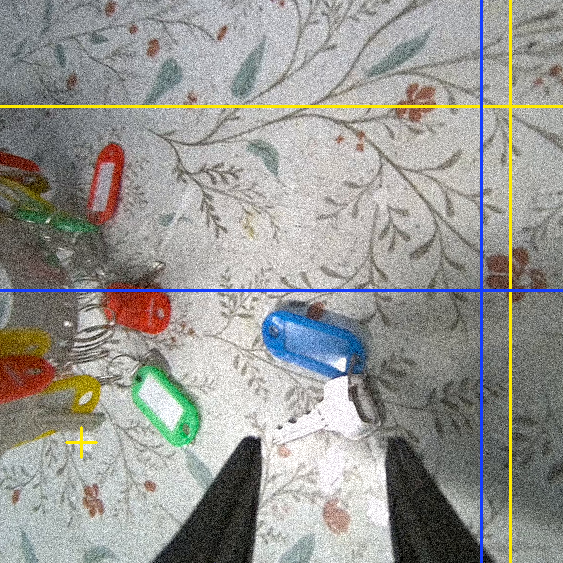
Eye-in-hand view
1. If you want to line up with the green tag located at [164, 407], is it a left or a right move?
Left.
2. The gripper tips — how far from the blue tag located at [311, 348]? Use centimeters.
Roughly 4.6 cm.
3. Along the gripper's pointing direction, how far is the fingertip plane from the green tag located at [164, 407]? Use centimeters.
Roughly 5.7 cm.
